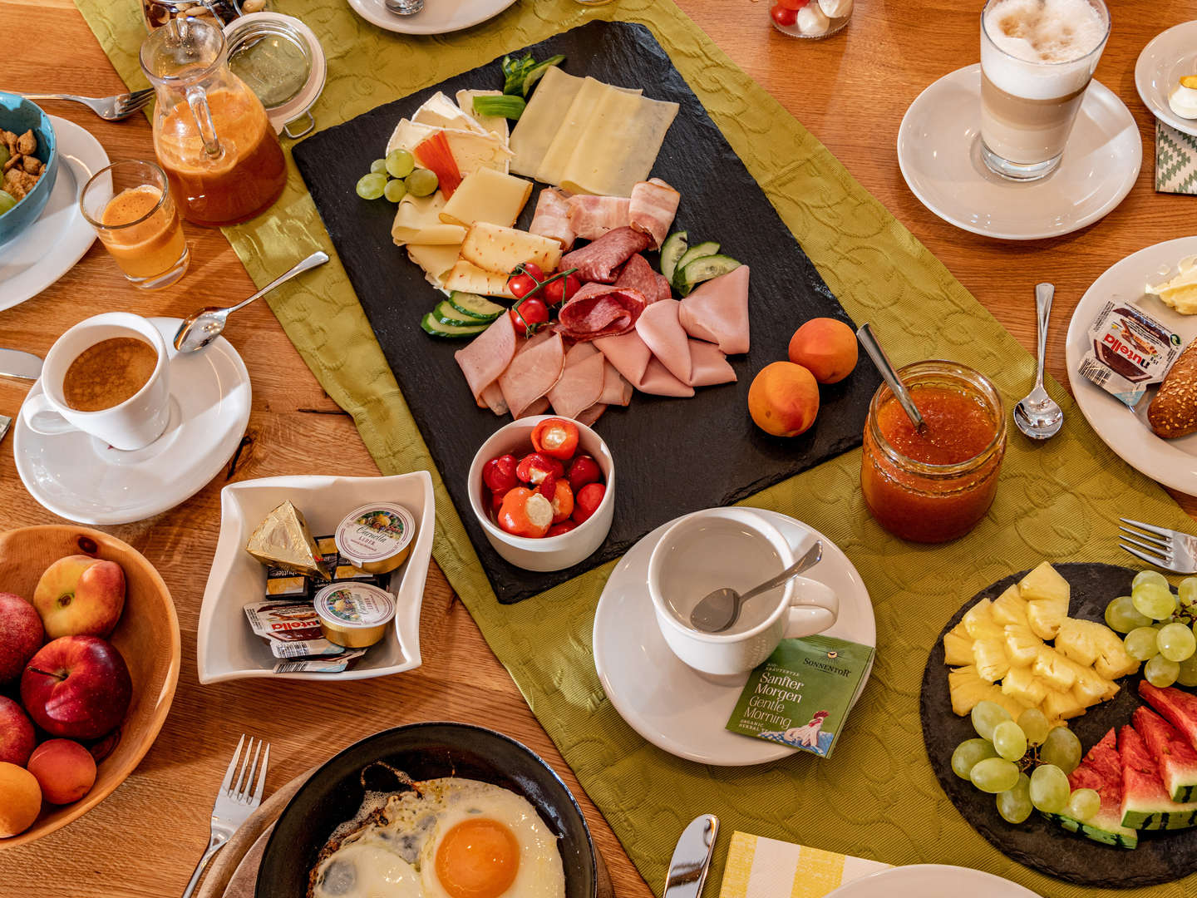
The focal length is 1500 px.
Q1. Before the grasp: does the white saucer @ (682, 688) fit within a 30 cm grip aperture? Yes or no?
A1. yes

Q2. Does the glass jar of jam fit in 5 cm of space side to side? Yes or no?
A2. no

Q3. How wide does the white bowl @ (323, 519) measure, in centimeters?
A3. 14.7 cm

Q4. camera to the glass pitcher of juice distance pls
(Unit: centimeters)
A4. 100.6 cm

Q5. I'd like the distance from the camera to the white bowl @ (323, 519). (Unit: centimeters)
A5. 88.6 cm

